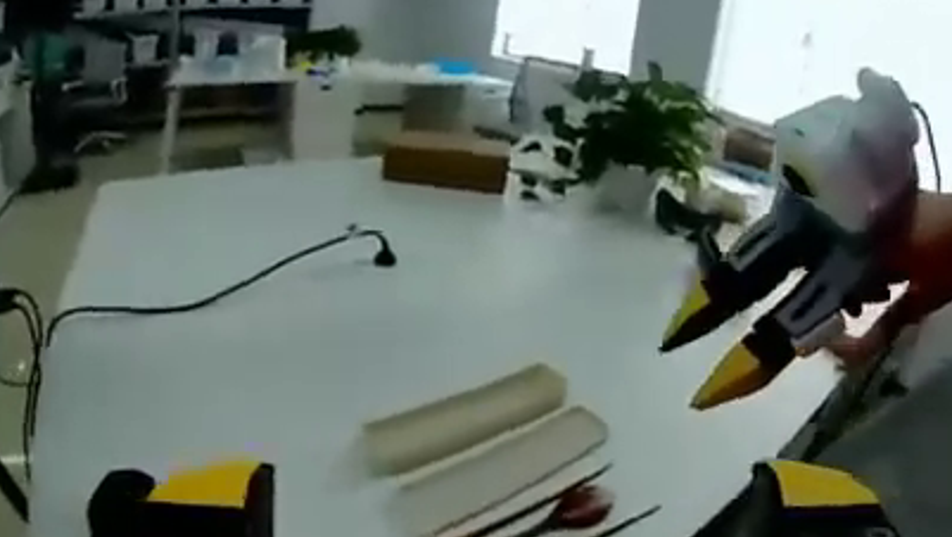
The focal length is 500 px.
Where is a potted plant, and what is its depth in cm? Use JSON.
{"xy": [630, 131], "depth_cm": 115.9}
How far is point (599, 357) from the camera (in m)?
0.636
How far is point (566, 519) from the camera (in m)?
0.387
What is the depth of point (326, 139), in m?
3.002
